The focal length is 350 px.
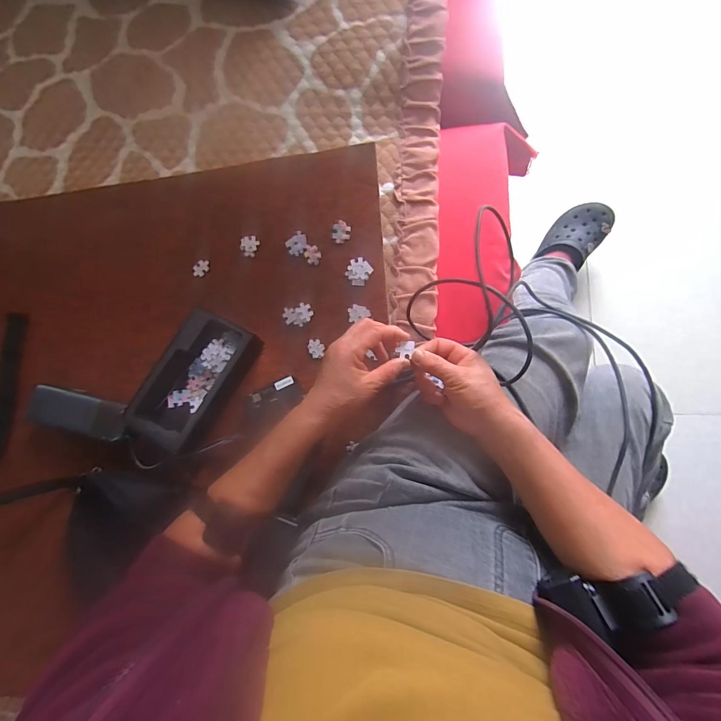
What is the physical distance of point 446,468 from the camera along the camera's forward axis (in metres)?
0.38

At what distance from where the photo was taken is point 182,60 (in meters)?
0.56

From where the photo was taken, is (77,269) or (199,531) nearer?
(199,531)

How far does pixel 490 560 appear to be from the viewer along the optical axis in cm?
31.8

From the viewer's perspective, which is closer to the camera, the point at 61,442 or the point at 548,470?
the point at 548,470

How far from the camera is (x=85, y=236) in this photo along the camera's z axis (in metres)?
0.53

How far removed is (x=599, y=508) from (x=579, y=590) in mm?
70

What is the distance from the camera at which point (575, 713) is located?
0.625 ft

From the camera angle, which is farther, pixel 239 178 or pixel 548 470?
pixel 239 178

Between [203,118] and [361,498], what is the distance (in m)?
0.62

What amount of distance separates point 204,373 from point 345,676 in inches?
15.99

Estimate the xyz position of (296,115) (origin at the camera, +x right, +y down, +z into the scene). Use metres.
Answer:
(-0.100, -0.381, 0.552)

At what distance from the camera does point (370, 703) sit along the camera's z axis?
18.7 centimetres

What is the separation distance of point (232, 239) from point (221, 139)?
0.17 metres

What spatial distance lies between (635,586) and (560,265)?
1.930 ft

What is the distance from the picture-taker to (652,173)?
44.20 inches

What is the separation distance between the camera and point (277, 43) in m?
0.54

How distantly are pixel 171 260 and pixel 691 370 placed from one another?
1075mm

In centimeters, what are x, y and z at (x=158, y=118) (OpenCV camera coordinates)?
(-32.5, -38.9, 56.9)

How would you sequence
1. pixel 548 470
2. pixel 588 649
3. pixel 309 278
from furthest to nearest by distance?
pixel 309 278 → pixel 548 470 → pixel 588 649

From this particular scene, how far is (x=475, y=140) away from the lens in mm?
544

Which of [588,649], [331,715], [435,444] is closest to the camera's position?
[331,715]

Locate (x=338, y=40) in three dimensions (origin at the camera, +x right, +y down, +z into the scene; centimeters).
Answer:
(-3.3, -48.2, 53.3)
